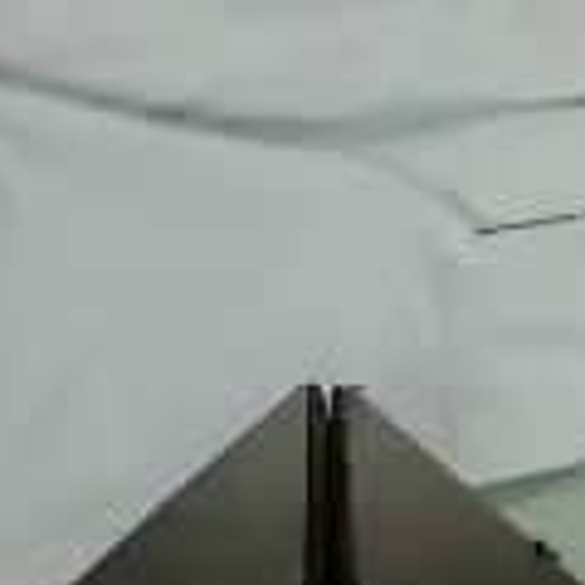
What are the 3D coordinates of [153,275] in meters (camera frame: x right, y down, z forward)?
(-0.040, -0.005, 0.337)

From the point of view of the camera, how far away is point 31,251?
1.056 feet

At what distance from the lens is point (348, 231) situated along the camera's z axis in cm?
36.5

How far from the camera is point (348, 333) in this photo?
367mm

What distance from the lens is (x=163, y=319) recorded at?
339mm

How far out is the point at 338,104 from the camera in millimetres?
362

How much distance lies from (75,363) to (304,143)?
0.095m

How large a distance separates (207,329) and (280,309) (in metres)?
0.024

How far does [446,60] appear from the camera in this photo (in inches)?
14.90

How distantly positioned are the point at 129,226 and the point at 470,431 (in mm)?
135

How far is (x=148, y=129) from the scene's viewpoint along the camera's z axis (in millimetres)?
335

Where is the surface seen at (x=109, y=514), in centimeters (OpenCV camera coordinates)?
(-5.1, 6.2, 33.5)

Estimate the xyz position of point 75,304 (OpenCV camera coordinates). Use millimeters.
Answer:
(-60, 3, 328)

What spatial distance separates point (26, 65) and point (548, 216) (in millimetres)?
183

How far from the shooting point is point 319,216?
1.182 feet

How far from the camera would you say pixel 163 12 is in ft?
1.101

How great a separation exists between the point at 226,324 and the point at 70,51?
90 millimetres

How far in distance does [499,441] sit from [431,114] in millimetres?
112
